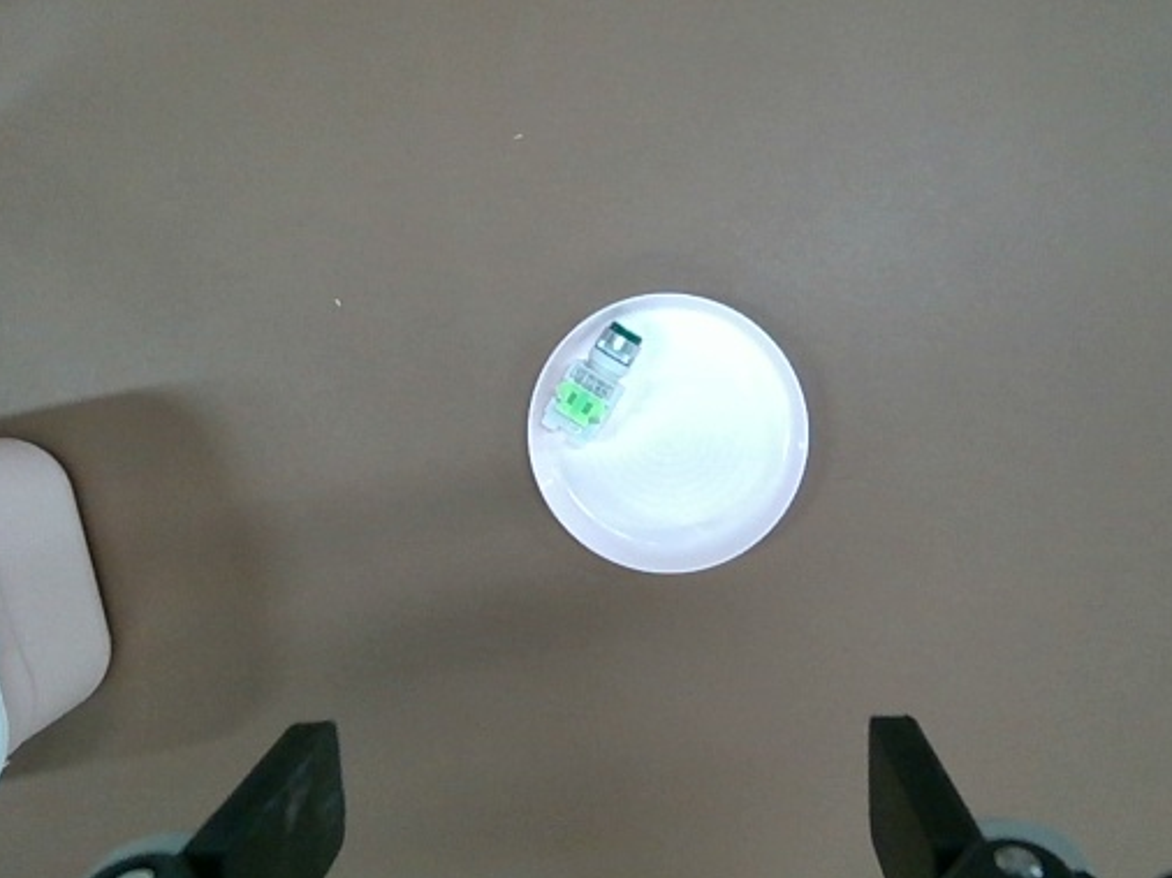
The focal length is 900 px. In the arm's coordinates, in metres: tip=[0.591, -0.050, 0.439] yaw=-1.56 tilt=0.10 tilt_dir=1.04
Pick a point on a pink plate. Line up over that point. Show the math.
Pink plate: pixel (696, 462)
Going straight down, the gripper lands at: (702, 456)
Error right in the image ≈ -0.004 m
Error up in the image ≈ -0.004 m
Image right, in the arm's axes = (cos(yaw), sin(yaw)) = (cos(-1.56), sin(-1.56)) = (0.011, -1.000)
Image up, in the arm's axes = (-sin(yaw), cos(yaw)) = (1.000, 0.011)
Move = error right × image right + error up × image up = -0.004 × (0.011, -1.000) + (-0.004) × (1.000, 0.011) = (-0.004, 0.004) m
New position = tip + move = (0.591, -0.050) + (-0.004, 0.004) = (0.587, -0.046) m
Distance to move = √((-0.004)² + 0.004²) = 0.006 m
Already lined up (within 0.02 m)? 0.006 < 0.02, so yes
